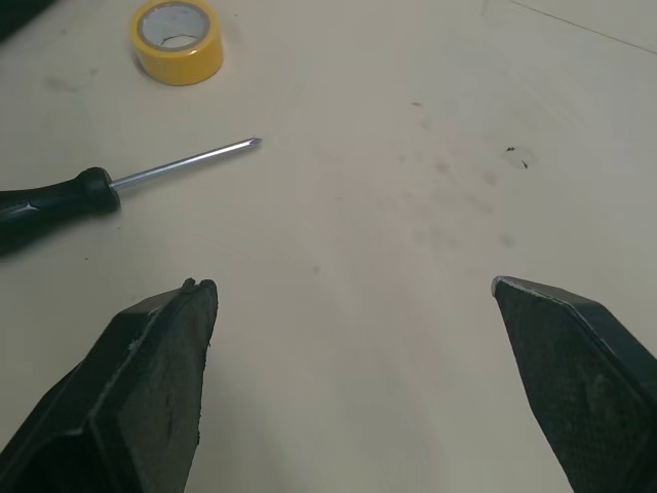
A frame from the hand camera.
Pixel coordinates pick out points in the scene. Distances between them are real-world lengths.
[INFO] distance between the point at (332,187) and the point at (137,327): 14.5 cm
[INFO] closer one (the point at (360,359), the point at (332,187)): the point at (360,359)
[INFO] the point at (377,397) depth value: 15.1 cm
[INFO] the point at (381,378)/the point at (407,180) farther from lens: the point at (407,180)
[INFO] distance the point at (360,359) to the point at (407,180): 9.6 cm
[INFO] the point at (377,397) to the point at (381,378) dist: 0.8 cm
